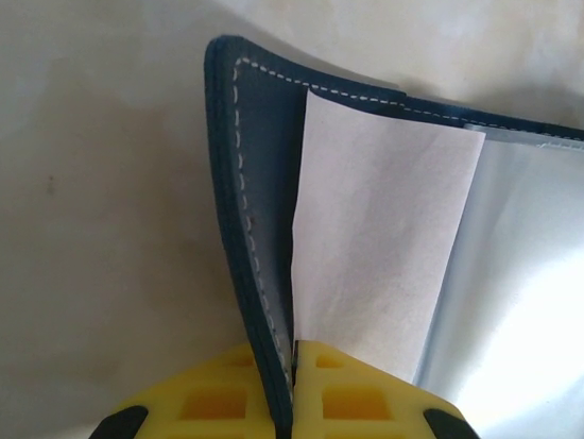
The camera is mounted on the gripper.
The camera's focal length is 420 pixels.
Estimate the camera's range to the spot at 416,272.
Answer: 0.106 metres
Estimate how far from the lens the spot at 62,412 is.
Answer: 0.084 metres
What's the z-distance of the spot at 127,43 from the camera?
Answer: 0.071 metres
